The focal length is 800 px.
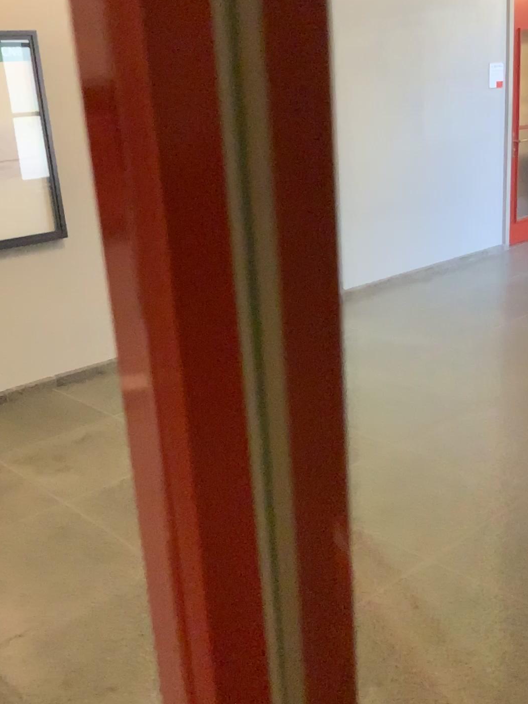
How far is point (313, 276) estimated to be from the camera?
0.23m

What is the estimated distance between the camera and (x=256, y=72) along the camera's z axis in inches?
9.1

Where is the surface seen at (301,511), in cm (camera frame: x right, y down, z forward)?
(1, 5, 27)

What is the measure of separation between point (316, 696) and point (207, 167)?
202 millimetres

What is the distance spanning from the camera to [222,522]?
0.26m

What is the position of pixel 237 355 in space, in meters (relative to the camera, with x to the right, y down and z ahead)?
(-0.01, 0.00, 0.25)

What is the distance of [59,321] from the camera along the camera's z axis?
480cm

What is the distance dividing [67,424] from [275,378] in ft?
13.5

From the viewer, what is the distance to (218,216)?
22 cm

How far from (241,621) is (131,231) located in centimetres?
16

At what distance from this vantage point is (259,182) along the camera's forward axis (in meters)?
0.24

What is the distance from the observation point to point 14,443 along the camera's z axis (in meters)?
4.03

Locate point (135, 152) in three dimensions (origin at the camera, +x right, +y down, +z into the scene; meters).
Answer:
(-0.04, -0.07, 0.27)

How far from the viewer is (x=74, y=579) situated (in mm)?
2824

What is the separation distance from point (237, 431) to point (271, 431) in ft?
0.06

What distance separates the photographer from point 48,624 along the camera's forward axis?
8.42 feet
